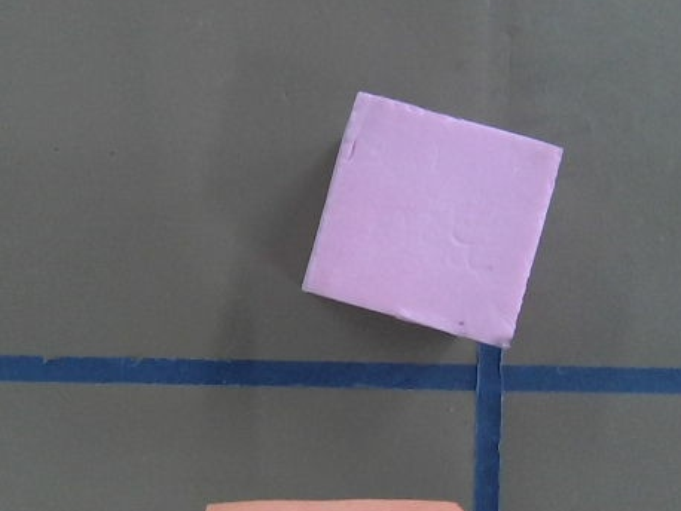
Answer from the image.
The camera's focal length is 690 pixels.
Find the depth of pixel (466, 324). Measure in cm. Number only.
19.9
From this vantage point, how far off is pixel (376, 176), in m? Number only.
0.199
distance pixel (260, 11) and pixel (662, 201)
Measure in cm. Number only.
16.5
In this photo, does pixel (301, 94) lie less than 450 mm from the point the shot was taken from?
Yes
